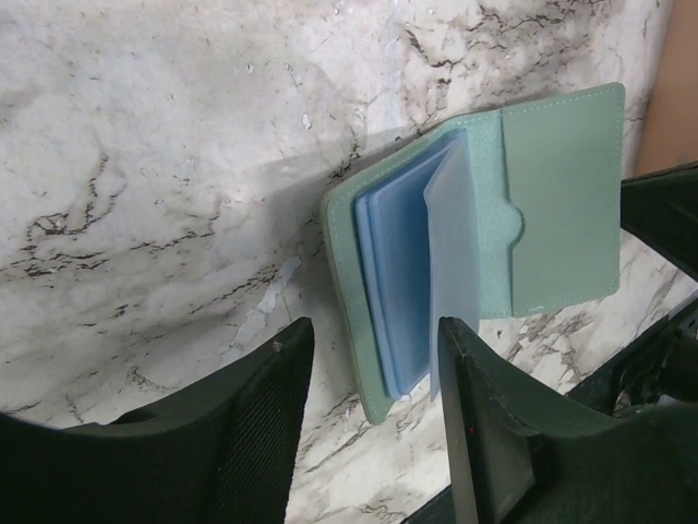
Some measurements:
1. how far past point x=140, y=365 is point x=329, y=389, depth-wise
49 millimeters
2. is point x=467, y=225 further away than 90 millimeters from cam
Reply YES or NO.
YES
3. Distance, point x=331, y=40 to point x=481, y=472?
134 millimeters
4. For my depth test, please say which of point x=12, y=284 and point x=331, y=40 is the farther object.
point x=331, y=40
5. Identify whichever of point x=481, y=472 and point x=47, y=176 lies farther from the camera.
point x=47, y=176
